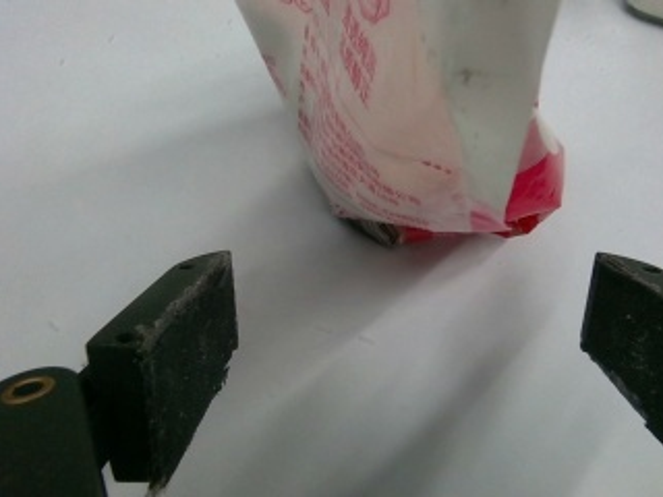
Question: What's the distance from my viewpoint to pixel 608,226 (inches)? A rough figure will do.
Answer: Close to 7 in.

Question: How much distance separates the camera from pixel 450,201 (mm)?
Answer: The camera is 94 mm from pixel 450,201.

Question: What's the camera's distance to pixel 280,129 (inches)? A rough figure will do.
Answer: I'd estimate 7 in.

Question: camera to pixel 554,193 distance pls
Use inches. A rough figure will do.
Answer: Maybe 5 in.

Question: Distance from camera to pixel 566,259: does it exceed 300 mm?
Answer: No.

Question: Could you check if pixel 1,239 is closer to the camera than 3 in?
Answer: No.

